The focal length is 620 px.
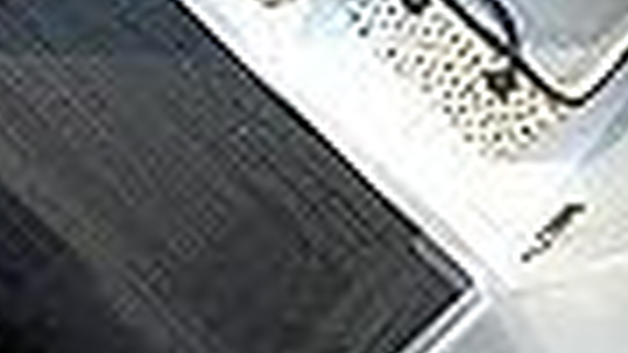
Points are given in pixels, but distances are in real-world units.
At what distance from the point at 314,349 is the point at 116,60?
1.516ft

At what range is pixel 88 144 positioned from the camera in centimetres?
80.0

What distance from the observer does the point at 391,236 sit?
0.844 meters

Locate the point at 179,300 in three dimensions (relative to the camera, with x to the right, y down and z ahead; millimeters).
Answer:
(-161, 149, 767)

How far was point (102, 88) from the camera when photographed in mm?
825

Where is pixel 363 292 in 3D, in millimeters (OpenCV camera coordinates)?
(66, 152, 814)

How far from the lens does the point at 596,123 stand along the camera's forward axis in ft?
2.826

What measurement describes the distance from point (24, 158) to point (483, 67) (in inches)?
22.28

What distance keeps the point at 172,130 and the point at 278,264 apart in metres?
0.226

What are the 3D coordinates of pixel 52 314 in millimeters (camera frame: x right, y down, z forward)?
(-299, 158, 736)

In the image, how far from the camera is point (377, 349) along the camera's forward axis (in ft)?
2.613

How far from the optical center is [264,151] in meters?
0.845

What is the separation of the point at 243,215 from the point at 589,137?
19.48 inches

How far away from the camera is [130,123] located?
819 mm

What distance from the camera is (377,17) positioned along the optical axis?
76.7 cm

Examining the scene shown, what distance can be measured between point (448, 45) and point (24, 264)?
1.830 feet

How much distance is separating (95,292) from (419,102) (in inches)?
18.57

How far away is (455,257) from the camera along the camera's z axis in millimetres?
826
